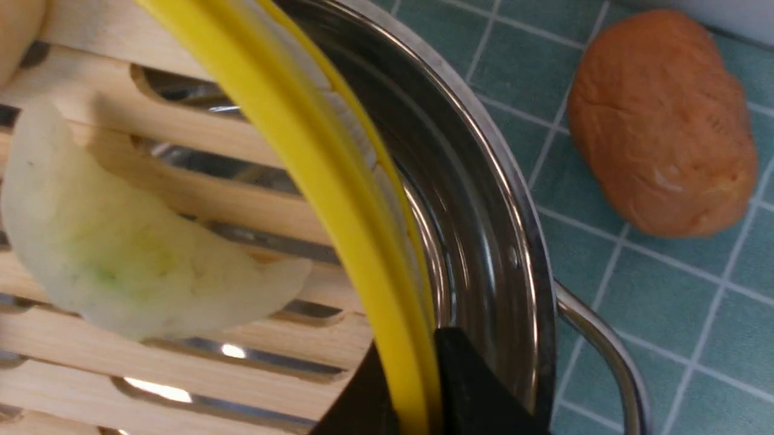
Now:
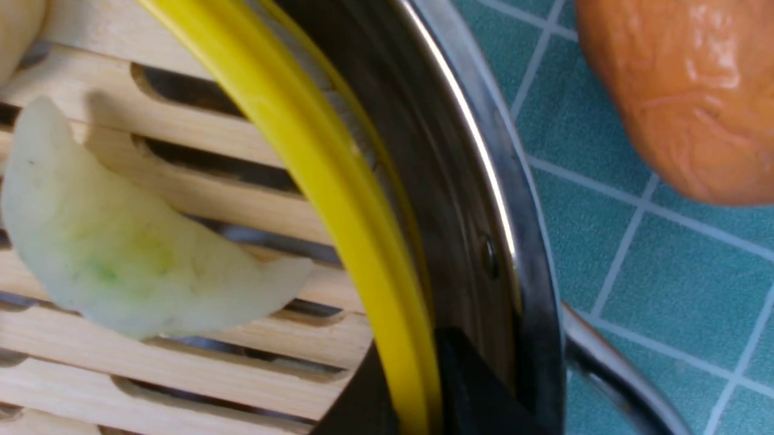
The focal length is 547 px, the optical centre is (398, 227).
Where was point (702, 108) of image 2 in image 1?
[639, 175]
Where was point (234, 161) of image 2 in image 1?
moved
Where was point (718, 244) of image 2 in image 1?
[674, 269]
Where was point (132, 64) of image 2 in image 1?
moved
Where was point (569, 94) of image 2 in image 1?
[569, 169]
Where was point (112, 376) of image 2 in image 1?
moved
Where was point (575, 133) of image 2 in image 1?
[573, 194]
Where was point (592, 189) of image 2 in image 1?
[586, 231]
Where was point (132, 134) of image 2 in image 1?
moved
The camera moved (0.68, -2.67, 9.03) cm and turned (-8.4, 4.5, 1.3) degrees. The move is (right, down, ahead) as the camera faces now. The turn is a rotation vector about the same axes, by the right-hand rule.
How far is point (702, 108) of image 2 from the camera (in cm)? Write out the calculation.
Same point in image 1: (639, 175)
Lens distortion: small
With the camera's turn undone = (639, 175) rotated by (8.4, -4.5, -1.3) degrees = (592, 90)
Parallax in x = 592 - 702 = -110 px
Pixels from centre = 592 - 398 = 194 px
Depth = (focal length * move right - pixels from centre * move ahead) / parallax = (547 * 0.68 - 194 * 9.03) / (-110) = (371.96 - 1751.82) / (-110) = -1379.86 / (-110) = 12.5 cm
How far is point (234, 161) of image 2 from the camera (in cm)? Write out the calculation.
Same point in image 1: it moved, so can't triangulate
Depth by eye ≈ 11.5 cm
